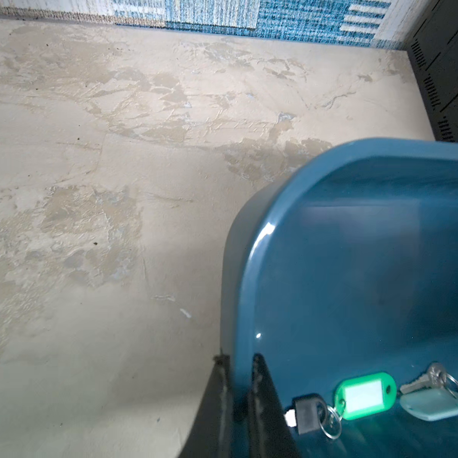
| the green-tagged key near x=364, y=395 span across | 0.026 m. |
